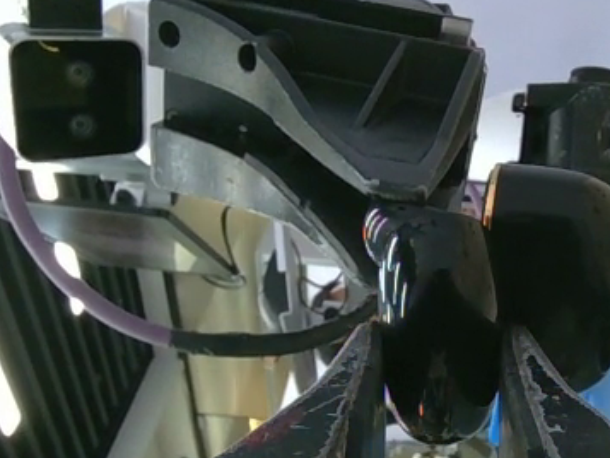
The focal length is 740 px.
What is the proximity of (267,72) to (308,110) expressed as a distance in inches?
0.87

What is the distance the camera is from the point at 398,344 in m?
0.128

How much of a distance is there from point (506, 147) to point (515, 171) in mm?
711

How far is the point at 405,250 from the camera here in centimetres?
12.6

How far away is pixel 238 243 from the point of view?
992mm

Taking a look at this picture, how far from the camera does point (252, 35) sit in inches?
8.46

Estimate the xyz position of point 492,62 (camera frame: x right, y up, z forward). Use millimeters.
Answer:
(202, 180, 777)

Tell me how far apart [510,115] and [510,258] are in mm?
705

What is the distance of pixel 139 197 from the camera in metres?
0.940

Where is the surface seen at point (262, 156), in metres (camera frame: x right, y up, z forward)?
(-0.011, 0.021, 0.225)

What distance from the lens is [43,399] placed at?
389.9cm

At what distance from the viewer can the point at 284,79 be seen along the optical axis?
0.199 meters

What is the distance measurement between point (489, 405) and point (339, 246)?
0.217ft

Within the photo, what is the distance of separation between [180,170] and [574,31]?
0.614 metres

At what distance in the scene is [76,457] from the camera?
4199 mm

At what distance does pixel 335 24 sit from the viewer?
223 mm

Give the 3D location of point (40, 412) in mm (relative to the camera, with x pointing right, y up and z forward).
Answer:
(-1237, -887, 3894)

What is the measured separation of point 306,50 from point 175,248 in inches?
29.01
